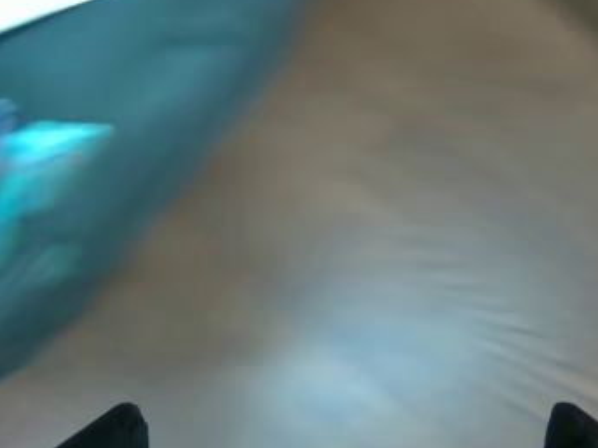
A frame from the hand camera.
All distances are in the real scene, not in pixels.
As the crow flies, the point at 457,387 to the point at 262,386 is 16 cm.
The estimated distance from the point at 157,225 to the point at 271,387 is 16 cm.
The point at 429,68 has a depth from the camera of 50 cm.
